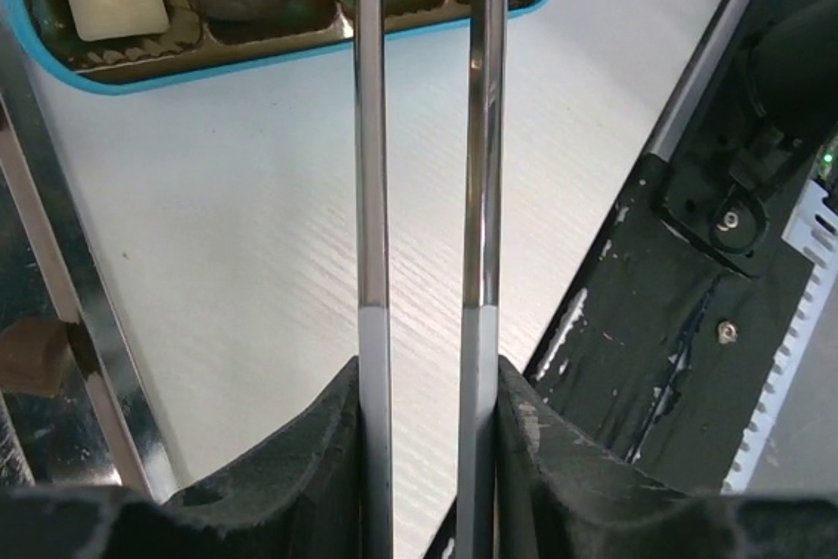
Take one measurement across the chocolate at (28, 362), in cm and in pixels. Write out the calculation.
Physical size ≈ 2.5 cm
Opposite edges: (25, 392), (35, 316)
Size in the image = √((35 − 25)² + (392 − 316)²) = 77 px
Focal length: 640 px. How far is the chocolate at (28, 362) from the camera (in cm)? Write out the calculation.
Depth = focal length × physical size ÷ size in the image = 640 × 2.5 ÷ 77 = 20.8 cm
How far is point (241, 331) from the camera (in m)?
0.246
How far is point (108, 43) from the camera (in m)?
0.211
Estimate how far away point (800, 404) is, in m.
0.327
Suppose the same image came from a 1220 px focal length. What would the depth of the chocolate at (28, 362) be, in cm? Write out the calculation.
Depth = focal length × physical size ÷ size in the image = 1220 × 2.5 ÷ 77 = 39.6 cm
